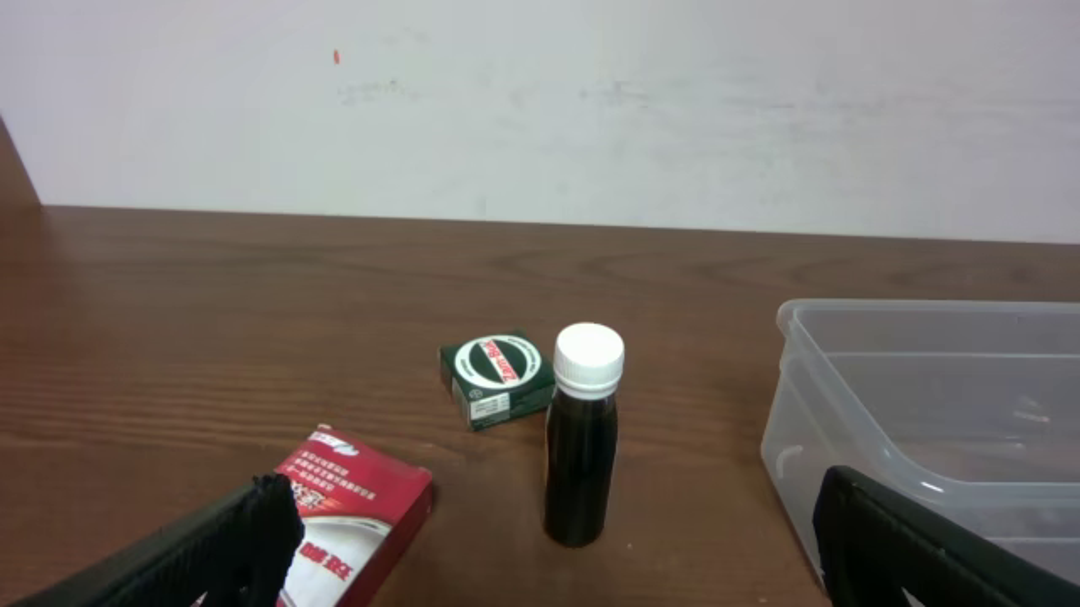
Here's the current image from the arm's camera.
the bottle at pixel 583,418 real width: 3.2 cm
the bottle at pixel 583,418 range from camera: 23.5 cm
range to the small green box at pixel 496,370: 35.1 cm
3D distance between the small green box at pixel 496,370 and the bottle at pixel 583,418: 12.5 cm
